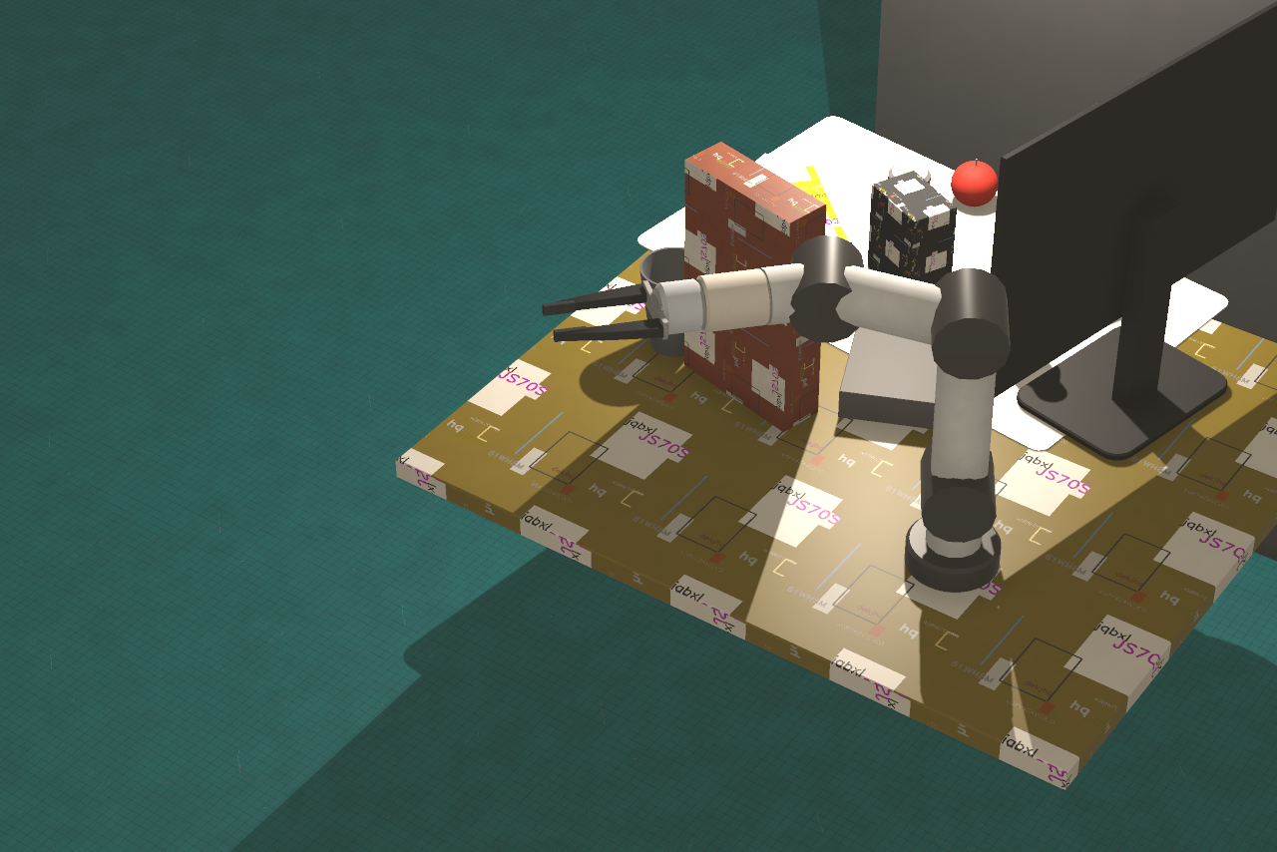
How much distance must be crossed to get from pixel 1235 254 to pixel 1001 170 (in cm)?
96.2

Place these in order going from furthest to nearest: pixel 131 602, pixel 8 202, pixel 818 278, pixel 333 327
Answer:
pixel 8 202 > pixel 333 327 > pixel 131 602 > pixel 818 278

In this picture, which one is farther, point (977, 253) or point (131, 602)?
point (131, 602)

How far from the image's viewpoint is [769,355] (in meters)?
3.20

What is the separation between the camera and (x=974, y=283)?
9.316 ft

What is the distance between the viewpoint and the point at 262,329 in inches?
174.96

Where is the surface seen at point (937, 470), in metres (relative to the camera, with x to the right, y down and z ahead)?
(0.322, 0.048, 2.956)

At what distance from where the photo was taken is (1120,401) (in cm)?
325.7

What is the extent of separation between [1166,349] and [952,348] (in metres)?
0.61

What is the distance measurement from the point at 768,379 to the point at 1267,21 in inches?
27.56

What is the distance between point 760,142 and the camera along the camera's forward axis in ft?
15.95

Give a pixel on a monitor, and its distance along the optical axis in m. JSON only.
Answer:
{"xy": [1133, 236], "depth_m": 3.117}

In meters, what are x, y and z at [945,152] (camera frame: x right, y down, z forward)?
(0.442, -0.394, 3.944)

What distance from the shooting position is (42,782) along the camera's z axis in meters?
3.66

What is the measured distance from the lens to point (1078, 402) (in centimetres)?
326.4

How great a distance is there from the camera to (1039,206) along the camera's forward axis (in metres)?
2.95

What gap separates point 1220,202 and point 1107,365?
24.2 cm

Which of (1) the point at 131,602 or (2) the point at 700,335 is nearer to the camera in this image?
(2) the point at 700,335
